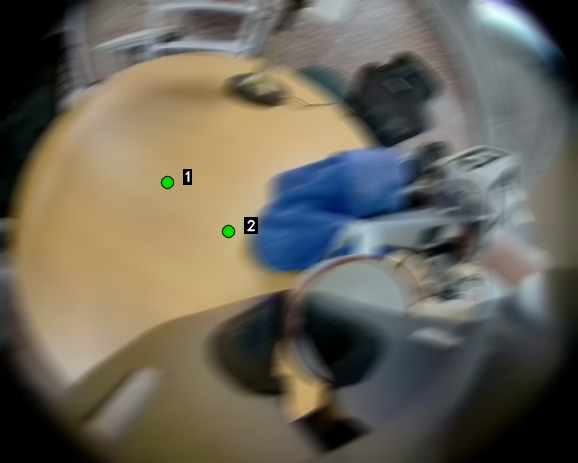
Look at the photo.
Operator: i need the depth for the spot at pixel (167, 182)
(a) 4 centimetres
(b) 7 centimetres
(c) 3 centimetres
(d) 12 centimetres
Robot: (d) 12 centimetres
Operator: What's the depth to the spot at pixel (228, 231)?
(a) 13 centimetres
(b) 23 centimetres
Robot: (a) 13 centimetres
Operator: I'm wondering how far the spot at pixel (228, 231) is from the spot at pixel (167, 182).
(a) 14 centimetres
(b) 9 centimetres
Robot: (b) 9 centimetres
